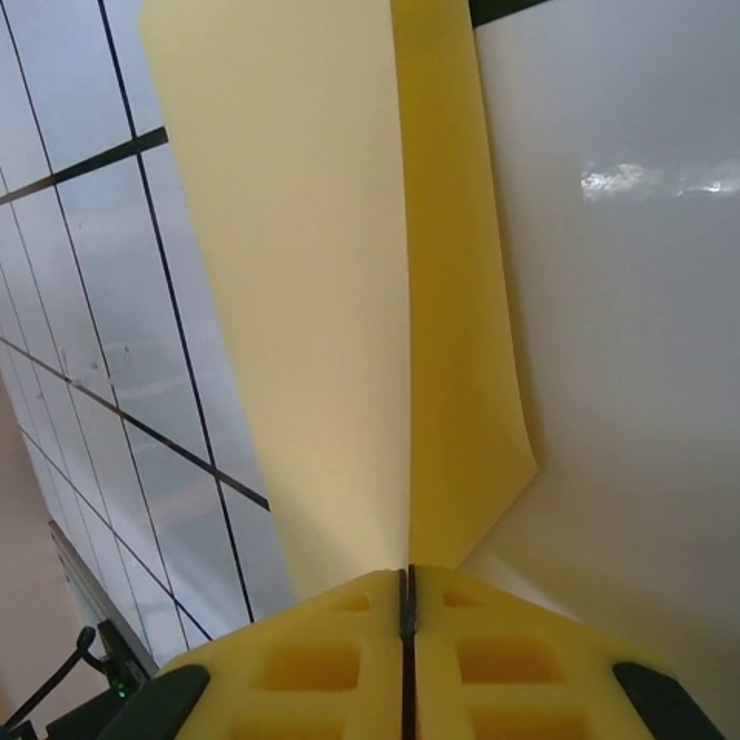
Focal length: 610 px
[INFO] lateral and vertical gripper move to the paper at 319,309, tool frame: left by 0.016m / up by 0.033m
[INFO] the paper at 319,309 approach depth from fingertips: 0.040m
